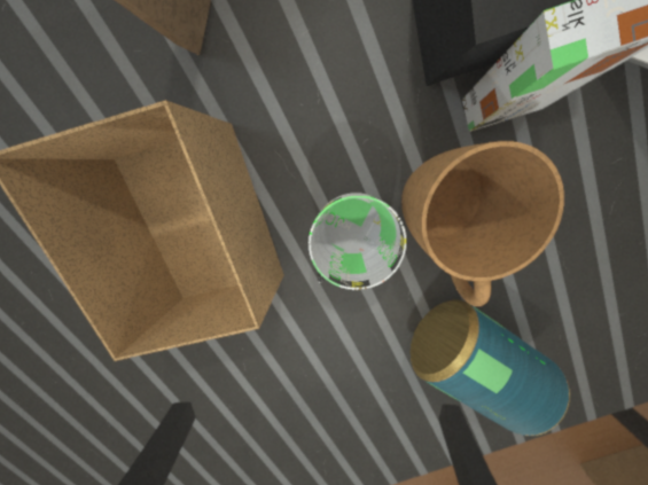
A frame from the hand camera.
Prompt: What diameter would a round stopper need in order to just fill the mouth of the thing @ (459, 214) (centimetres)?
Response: 7 centimetres

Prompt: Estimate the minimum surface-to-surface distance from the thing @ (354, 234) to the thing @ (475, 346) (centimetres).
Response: 7 centimetres

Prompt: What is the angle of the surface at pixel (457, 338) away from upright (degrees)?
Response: 0 degrees

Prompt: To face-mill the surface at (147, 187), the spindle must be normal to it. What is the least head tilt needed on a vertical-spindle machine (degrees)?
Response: 0 degrees

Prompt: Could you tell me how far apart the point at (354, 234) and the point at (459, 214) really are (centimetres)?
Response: 9 centimetres

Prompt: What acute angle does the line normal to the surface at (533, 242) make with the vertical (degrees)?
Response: 90 degrees

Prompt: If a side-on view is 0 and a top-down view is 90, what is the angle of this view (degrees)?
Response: 74 degrees

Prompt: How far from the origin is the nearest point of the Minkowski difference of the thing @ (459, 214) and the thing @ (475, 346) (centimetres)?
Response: 1 centimetre

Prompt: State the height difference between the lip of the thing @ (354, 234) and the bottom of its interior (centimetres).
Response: 5 centimetres

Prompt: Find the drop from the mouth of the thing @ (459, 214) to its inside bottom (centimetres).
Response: 8 centimetres

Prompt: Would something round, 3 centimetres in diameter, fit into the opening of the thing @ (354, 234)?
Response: yes

